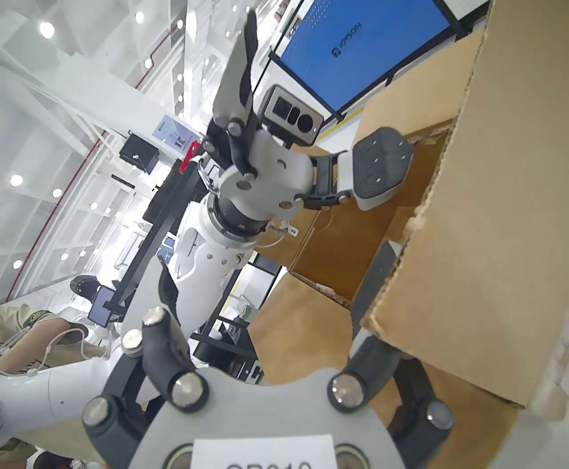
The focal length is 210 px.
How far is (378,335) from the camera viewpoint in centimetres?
7.6

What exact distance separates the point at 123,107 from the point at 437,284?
14.754 ft

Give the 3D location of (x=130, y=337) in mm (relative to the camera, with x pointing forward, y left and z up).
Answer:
(80, 55, -36)

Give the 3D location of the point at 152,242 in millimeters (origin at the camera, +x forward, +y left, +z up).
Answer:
(740, 436, -9)

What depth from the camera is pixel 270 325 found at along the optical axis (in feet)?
1.036

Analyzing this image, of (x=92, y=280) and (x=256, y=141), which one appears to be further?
(x=92, y=280)

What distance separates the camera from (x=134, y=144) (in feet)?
11.470

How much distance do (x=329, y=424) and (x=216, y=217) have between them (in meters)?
0.196

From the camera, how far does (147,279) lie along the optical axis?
0.328 ft

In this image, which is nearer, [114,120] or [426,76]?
[426,76]

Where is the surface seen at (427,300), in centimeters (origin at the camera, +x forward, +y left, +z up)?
(7.8, -5.5, -2.2)

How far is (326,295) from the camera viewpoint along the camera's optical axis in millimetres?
262

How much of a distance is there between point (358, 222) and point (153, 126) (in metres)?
4.131

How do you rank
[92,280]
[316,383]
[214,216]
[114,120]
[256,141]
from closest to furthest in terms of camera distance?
1. [316,383]
2. [256,141]
3. [214,216]
4. [92,280]
5. [114,120]

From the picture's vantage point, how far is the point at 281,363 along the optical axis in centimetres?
25.3

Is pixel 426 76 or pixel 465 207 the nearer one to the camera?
pixel 465 207

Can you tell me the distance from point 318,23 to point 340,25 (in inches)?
8.45

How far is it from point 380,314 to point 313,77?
3028mm

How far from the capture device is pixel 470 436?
10.7 centimetres

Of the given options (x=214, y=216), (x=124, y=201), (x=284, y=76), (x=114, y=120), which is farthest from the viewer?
(x=124, y=201)

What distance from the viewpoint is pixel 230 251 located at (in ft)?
0.801

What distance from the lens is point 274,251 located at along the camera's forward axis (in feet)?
1.261

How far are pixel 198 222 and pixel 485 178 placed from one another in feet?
0.767
